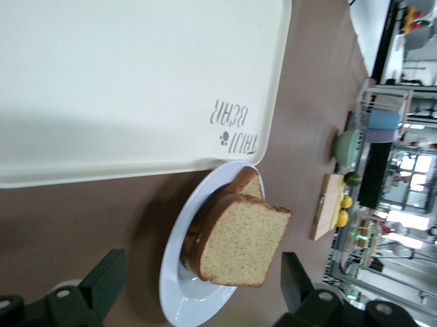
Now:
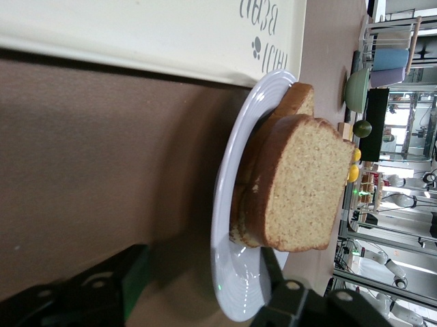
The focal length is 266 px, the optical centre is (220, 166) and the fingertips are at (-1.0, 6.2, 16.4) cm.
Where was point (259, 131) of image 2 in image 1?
[213, 199]
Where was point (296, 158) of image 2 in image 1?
[229, 224]
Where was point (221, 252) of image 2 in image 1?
[168, 278]
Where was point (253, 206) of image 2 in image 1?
[195, 251]
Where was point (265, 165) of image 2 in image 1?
[206, 227]
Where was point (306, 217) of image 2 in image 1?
[238, 263]
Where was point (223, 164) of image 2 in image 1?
[175, 225]
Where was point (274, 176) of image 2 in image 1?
[209, 235]
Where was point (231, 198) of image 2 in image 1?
[181, 244]
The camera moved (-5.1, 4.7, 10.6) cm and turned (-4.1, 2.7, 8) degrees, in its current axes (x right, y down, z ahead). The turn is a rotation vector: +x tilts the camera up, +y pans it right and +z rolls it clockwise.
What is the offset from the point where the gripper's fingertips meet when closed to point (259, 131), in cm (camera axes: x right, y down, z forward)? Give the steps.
Match in image 1: (213, 199)
Lens distortion: small
With the camera's turn undone = (213, 199) rotated by (4.1, -2.7, -8) degrees = (204, 181)
Shift in x = 204 - 259 = -55 px
Pixels from centre = 204 - 220 = -16 px
Depth = (focal length · move right - pixels from centre · move ahead) / shift = (266 · (-5.1) - (-16) · 10.6) / (-55) = (-1356.6 - (-169.6)) / (-55) = -1187 / (-55) = 21.6 cm
Right of the camera = (x - centre x) · depth / focal length = (259 - 220) · 21.6 / 266 = 3.2 cm
Down from the camera = (y - centre y) · depth / focal length = (131 - 166) · 21.6 / 266 = -2.8 cm
Offset = (right, down, depth) - fingertips = (3.2, -2.8, 21.6) - (-1.0, 6.2, 16.4) = (4.2, -9.0, 5.2) cm
Between the fingers? no
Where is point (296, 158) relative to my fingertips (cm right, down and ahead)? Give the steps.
Match in image 1: (229, 224)
Lens distortion: small
With the camera's turn undone = (229, 224) rotated by (4.1, -2.7, -8) degrees = (223, 203)
Shift in x = 223 - 296 = -73 px
Pixels from centre = 223 - 220 = 3 px
Depth = (focal length · move right - pixels from centre · move ahead) / shift = (266 · (-5.1) - 3 · 10.6) / (-73) = (-1356.6 - 31.8) / (-73) = -1388.4 / (-73) = 19.0 cm
Right of the camera = (x - centre x) · depth / focal length = (296 - 220) · 19.0 / 266 = 5.4 cm
Down from the camera = (y - centre y) · depth / focal length = (158 - 166) · 19.0 / 266 = -0.6 cm
Offset = (right, down, depth) - fingertips = (5.4, -0.6, 19.0) - (-1.0, 6.2, 16.4) = (6.4, -6.8, 2.6) cm
Between the fingers? no
